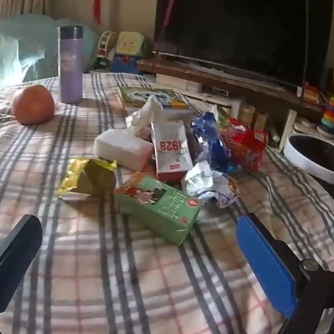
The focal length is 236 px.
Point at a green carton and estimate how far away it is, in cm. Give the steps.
Pixel: (159, 204)
Edge pixels: (145, 226), (166, 184)
Apparent size = √((166 - 145)² + (226 - 184)²) = 47 px
Actual size ≈ 5.2 cm
Depth = focal length × actual size / apparent size = 236 × 5.2 / 47 = 26.1 cm
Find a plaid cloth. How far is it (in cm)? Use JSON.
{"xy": [98, 269], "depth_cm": 19.6}
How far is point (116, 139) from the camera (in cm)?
35.3
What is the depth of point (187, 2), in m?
1.372
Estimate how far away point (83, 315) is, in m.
0.153
